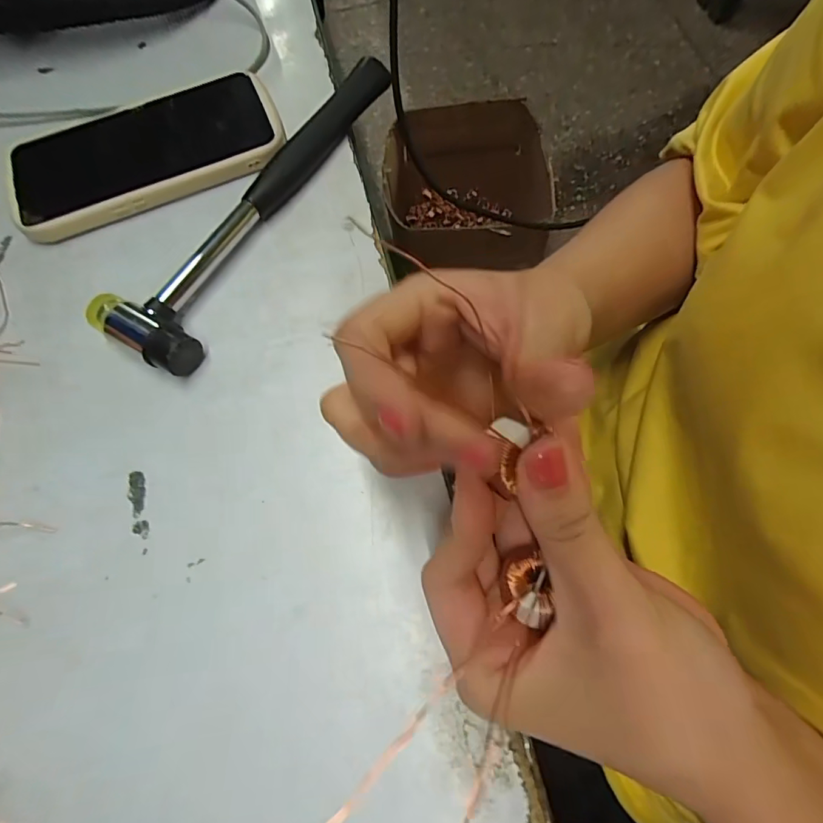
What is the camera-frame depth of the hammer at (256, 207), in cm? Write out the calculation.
Edge pixels: (101, 331), (390, 73)
True size parallel to the image plane ~ 23.0 cm
Apparent size = sqrt((390 - 101)**2 + (331 - 73)**2) = 387 px
Focal length ~ 470 px
Depth = focal length * true size / apparent size = 470 * 23.0 / 387 = 27.9 cm
